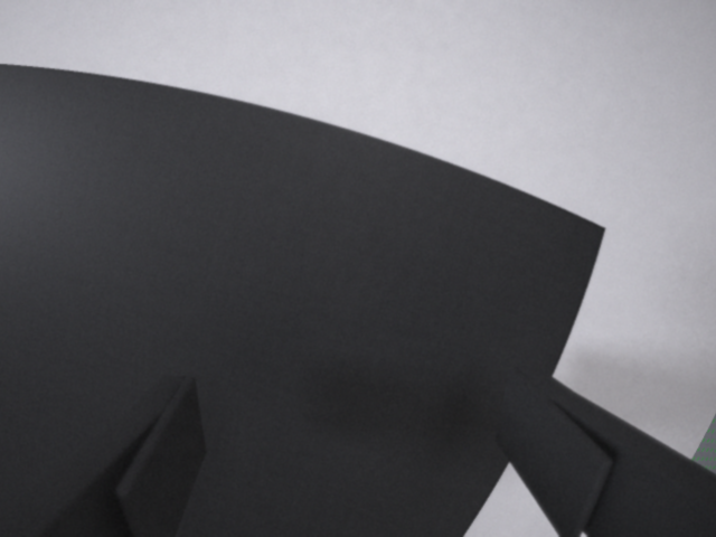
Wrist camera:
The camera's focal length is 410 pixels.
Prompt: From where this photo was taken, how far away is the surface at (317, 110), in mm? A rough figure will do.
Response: 106 mm

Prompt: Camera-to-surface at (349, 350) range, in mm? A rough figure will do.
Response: 118 mm

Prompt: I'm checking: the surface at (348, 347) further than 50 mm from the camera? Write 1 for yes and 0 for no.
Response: 1

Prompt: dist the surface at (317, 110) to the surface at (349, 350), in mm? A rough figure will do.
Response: 69 mm

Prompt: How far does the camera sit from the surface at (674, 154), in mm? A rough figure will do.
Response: 117 mm

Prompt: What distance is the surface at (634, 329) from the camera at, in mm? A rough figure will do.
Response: 128 mm

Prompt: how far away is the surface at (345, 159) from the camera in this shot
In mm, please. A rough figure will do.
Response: 108 mm

